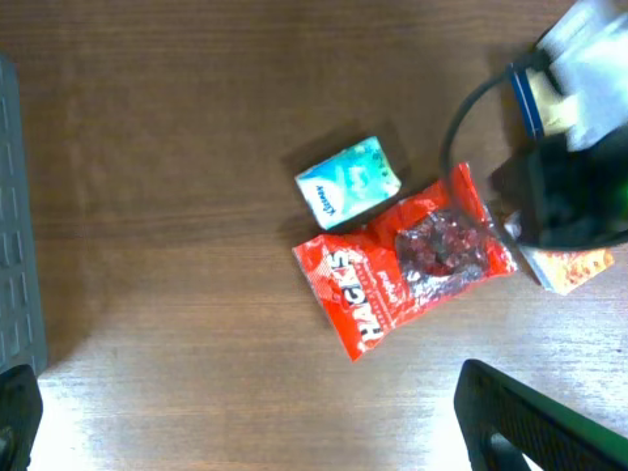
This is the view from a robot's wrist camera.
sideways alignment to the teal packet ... 83 millimetres right
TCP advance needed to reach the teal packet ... 270 millimetres
